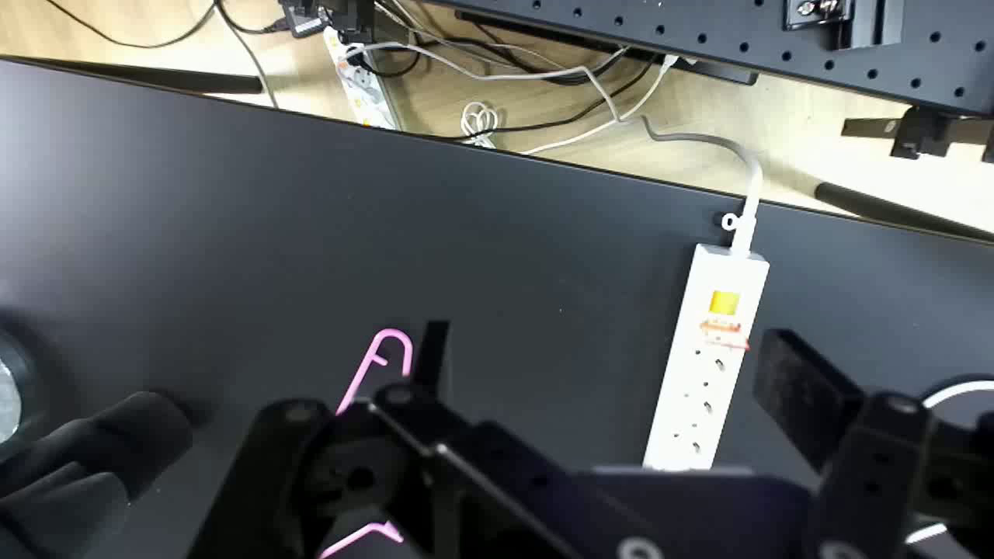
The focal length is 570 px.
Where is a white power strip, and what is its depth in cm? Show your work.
Pixel: (726, 280)
Opposite edges: (670, 352), (738, 369)
Apparent span = √((738 - 670)² + (369 - 352)²) = 70 px
Physical span ≈ 5.8 cm
Depth = focal length · physical span / apparent span = 570 · 5.8 / 70 = 47.2 cm
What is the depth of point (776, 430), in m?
0.542
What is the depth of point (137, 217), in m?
0.544
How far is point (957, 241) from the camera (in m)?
0.469
